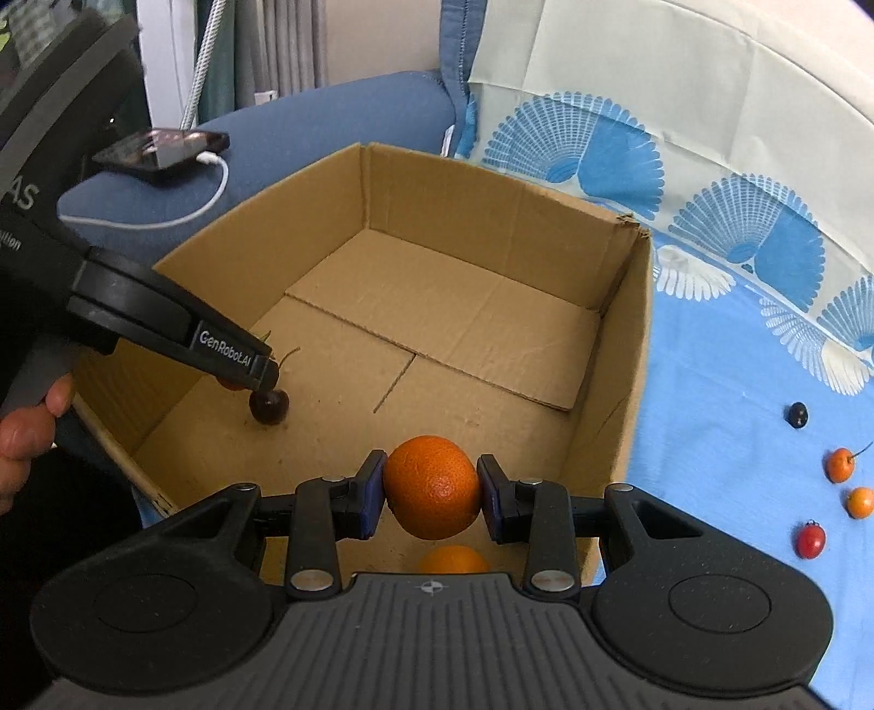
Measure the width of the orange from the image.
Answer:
2.8 cm
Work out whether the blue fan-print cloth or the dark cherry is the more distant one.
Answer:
The blue fan-print cloth
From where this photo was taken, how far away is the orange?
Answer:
11.5 cm
